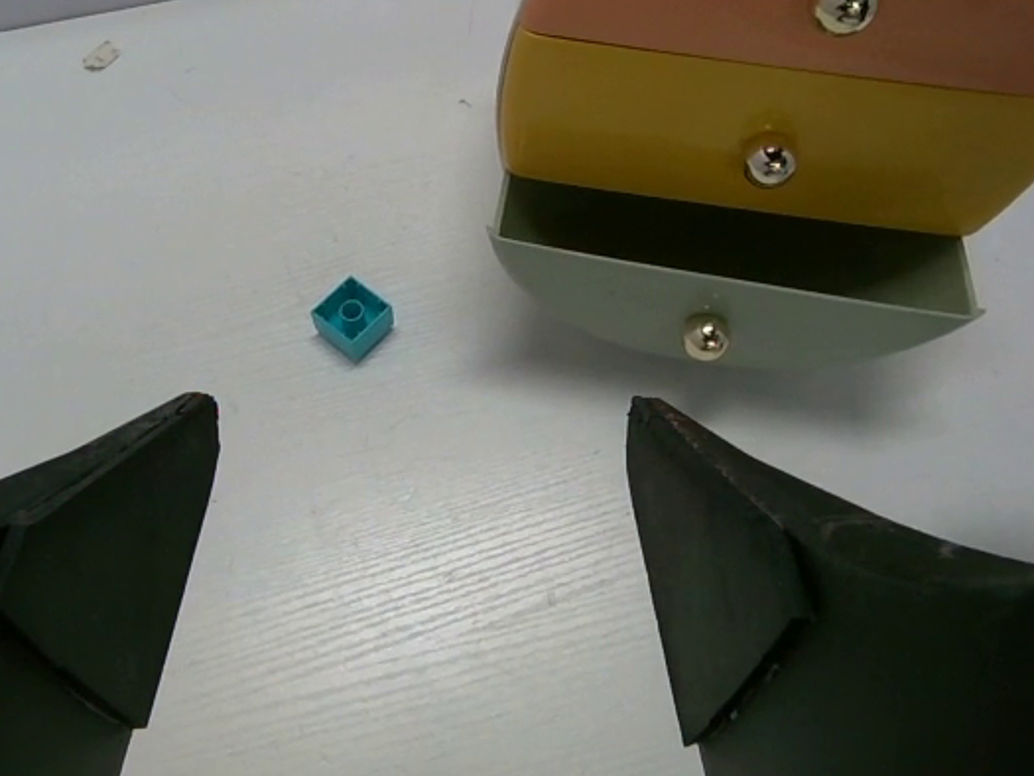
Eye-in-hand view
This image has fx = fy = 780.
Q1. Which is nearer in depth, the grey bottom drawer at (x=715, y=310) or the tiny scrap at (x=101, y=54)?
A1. grey bottom drawer

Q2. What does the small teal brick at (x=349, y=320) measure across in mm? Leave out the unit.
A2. 38

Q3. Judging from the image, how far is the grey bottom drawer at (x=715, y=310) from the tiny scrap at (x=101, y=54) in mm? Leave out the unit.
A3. 463

